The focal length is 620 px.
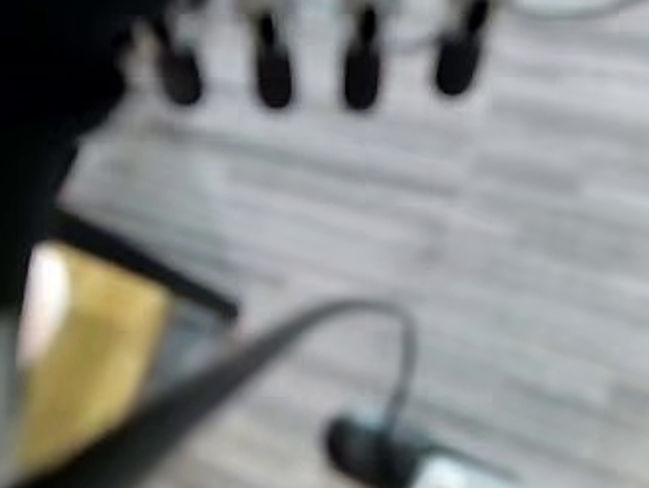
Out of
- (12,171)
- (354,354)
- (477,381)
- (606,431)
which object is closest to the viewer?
(12,171)

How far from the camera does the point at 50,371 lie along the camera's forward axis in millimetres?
668

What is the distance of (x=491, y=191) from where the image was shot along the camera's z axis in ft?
2.385

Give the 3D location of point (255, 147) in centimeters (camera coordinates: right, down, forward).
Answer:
(-9.3, -13.1, 83.6)

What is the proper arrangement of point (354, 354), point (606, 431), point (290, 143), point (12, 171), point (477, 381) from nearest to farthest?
point (12, 171) < point (606, 431) < point (477, 381) < point (354, 354) < point (290, 143)

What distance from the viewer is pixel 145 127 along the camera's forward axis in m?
0.893

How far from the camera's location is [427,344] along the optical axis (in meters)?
0.691

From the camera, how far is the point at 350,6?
0.150 meters

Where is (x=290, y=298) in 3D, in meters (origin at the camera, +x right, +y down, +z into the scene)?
(-0.040, 0.064, 0.752)

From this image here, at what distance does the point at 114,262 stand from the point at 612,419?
0.488 meters

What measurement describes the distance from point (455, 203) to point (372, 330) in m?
0.178

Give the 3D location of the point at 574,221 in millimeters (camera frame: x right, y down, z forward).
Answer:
(278, -26, 689)

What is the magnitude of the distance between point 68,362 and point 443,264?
1.363 feet

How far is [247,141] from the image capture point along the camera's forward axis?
2.769 feet

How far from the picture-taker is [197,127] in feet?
2.856

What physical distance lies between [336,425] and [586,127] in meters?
0.444

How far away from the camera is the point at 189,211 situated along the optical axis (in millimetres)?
831

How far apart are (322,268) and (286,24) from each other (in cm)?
60.3

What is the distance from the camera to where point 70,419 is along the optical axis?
25.27 inches

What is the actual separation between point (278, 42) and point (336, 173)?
63.1 cm

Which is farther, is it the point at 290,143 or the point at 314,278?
the point at 290,143

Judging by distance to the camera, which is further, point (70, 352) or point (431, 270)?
point (431, 270)

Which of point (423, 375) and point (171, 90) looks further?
point (423, 375)
